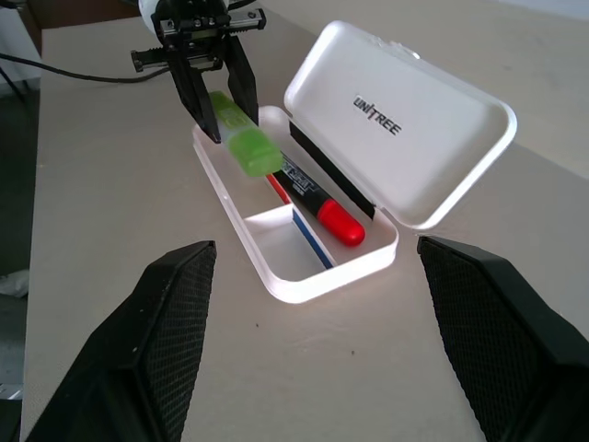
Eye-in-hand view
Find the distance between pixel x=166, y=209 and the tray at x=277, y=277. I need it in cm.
11.6
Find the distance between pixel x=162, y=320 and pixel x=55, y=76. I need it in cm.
50.4
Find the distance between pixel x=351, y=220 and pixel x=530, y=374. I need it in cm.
17.5
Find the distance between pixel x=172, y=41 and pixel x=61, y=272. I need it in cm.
17.2
